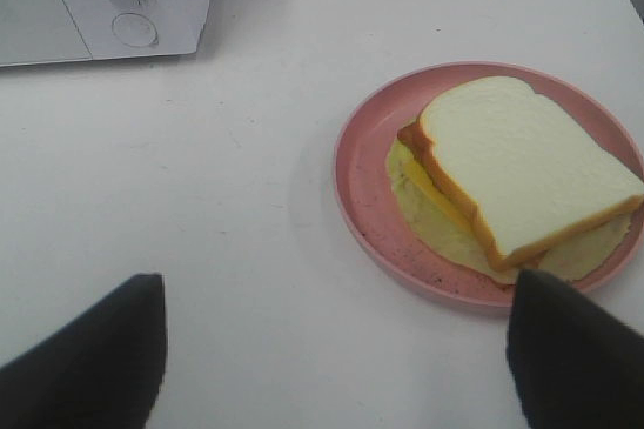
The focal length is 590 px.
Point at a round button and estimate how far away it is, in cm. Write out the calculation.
Position in the image: (134, 31)
Edge pixels: (113, 29), (155, 29)
Size in pixels = 155 − 113 = 42 px
Actual size ≈ 3.5 cm
Depth = focal length × actual size / size in pixels = 590 × 3.5 / 42 = 49.2 cm
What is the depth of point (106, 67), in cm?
53.9
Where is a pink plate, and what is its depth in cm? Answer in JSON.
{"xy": [375, 220], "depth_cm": 41.0}
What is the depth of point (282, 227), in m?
0.42
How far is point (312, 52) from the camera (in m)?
0.53
